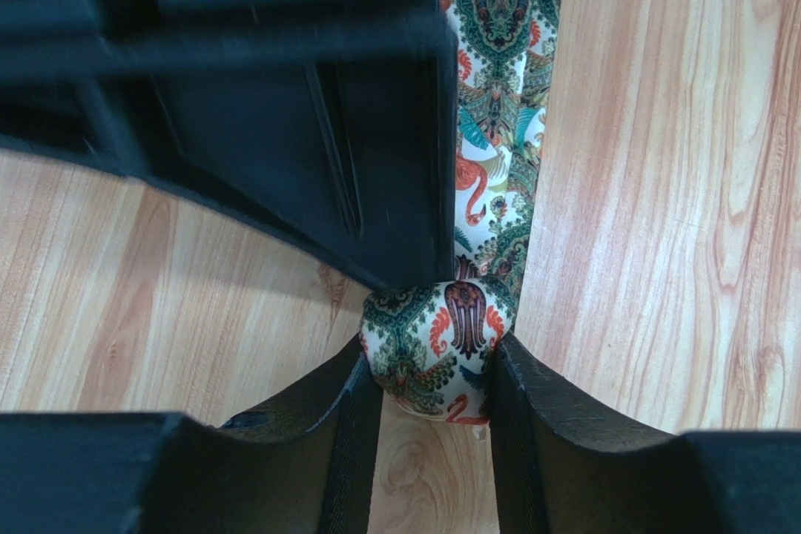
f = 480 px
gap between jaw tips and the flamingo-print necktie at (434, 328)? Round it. 3 cm
